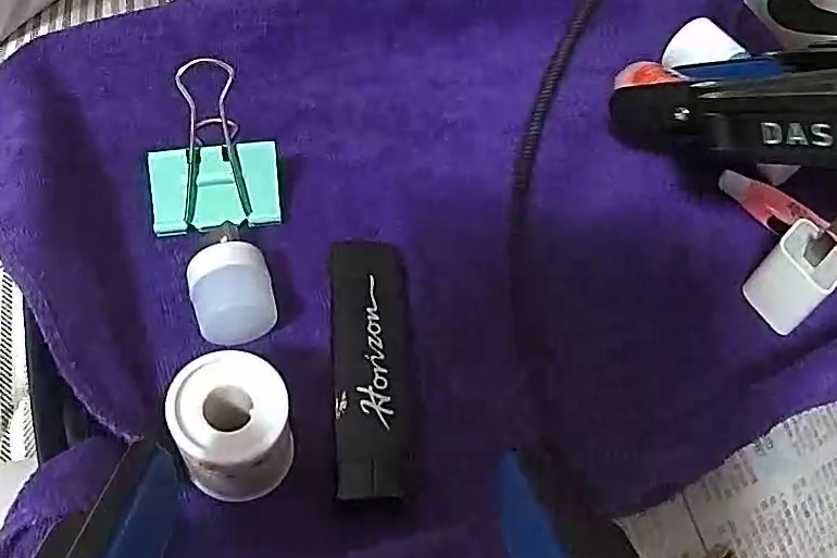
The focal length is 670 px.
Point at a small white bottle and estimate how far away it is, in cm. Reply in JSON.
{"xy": [232, 288], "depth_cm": 17.9}
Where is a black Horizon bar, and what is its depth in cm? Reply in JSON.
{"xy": [370, 371], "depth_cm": 17.6}
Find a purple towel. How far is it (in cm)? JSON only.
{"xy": [411, 85], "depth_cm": 25.7}
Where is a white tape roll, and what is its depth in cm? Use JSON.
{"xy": [228, 421], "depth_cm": 15.8}
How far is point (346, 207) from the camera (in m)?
0.220
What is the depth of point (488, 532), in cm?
13.4
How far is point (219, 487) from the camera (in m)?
0.156
